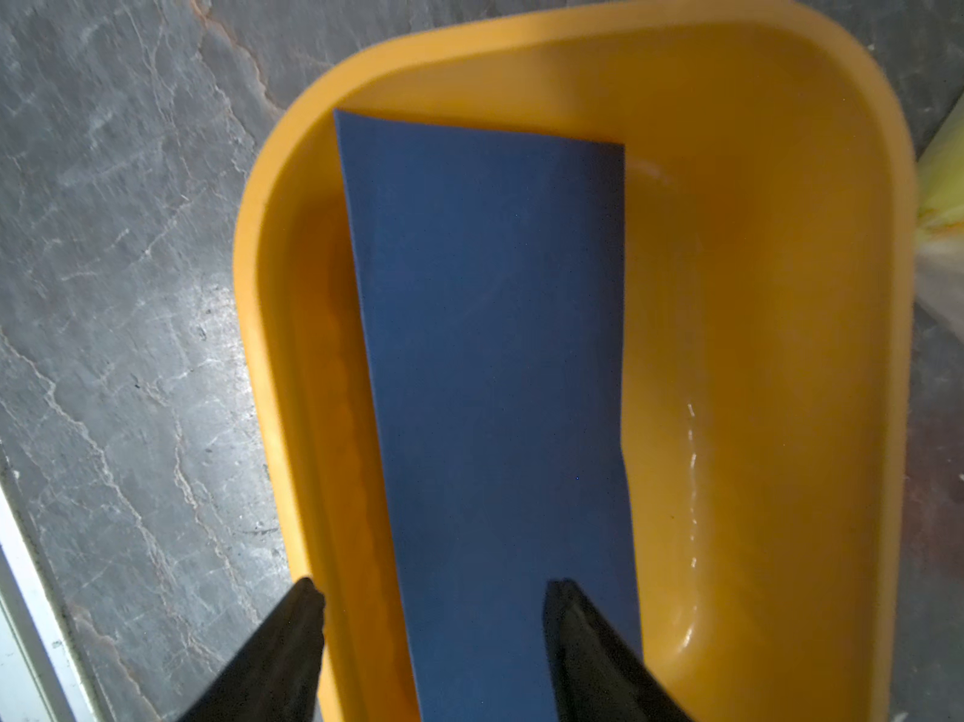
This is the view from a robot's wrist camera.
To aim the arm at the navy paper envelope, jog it 1.0 cm right and 7.1 cm up.
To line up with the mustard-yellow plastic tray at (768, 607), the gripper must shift right.
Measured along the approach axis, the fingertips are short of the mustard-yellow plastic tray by 3.6 cm.
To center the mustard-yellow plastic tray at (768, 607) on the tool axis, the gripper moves 11.9 cm right and 5.5 cm down.
